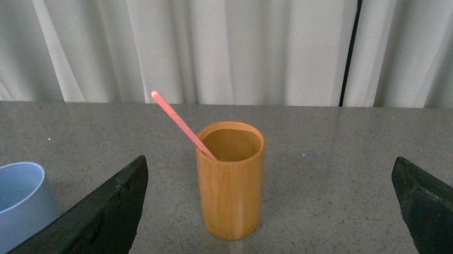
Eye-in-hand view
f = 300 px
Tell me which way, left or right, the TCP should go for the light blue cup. left
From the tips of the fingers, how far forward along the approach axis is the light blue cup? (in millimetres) 133 mm
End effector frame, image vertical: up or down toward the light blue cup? down
